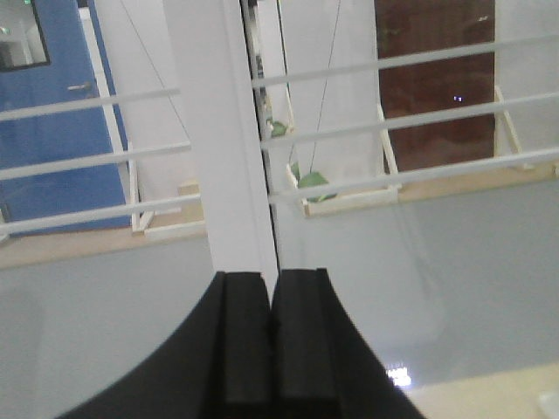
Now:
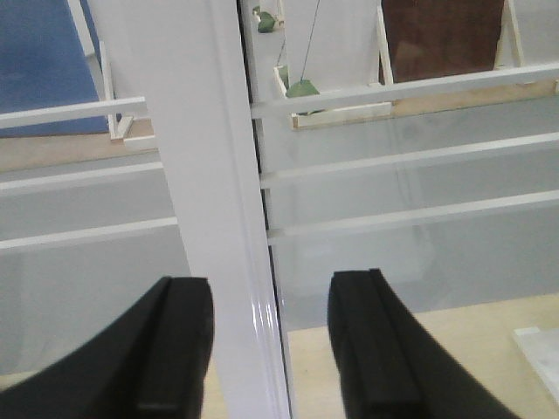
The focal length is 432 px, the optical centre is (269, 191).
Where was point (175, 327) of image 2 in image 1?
on the gripper
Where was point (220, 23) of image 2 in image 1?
[233, 22]
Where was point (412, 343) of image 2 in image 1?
on the gripper
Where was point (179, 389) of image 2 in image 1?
on the gripper
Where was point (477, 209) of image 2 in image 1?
[440, 171]
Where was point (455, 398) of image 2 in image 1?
on the gripper
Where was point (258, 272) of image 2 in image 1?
[264, 228]
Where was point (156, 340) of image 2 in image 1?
on the gripper
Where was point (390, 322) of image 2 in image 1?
on the gripper
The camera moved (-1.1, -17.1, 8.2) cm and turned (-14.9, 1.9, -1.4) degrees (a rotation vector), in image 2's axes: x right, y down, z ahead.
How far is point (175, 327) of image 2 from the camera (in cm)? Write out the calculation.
Same point in image 1: it moves with the camera, so can't triangulate
Estimated depth ≈ 9.2 cm
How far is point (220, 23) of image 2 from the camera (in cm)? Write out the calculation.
Same point in image 1: (233, 22)
Lens distortion: small
Corrected for the turn = (233, 22) rotated by (14.9, -1.9, 1.4) degrees = (218, -128)
Shift in y = -128 - 23 = -151 px
Pixels from centre = -128 - 191 = -319 px
Depth = (focal length × move down - pixels from centre × move ahead) / shift = (432 × (-17.1) - (-319) × 8.2) / (-151) = (-7387.2 - (-2615.8)) / (-151) = -4771.4 / (-151) = 31.6 cm
